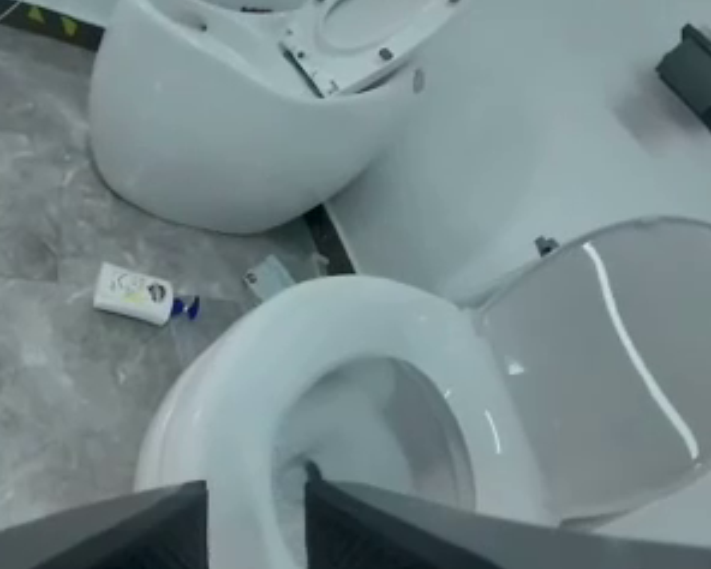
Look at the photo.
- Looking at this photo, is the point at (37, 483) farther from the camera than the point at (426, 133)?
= Nope.
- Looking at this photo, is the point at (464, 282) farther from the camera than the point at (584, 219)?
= Yep.
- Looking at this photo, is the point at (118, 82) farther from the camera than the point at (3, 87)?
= Nope.
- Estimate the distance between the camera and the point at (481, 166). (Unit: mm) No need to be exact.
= 944
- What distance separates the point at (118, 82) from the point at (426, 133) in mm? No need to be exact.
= 816
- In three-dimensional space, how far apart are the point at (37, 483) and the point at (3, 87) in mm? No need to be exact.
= 961
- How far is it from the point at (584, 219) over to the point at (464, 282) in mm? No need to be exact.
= 314
